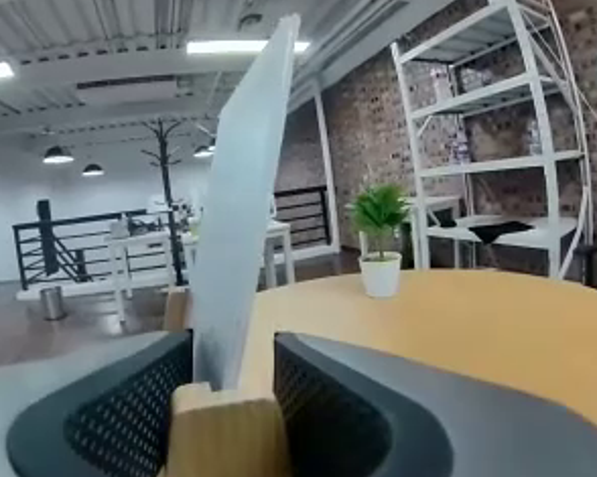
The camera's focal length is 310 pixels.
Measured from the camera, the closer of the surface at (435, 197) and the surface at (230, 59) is the surface at (435, 197).
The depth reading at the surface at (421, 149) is 3.0 metres.
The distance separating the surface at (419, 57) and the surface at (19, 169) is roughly 6.4 metres.
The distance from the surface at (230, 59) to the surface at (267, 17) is 0.8 metres.
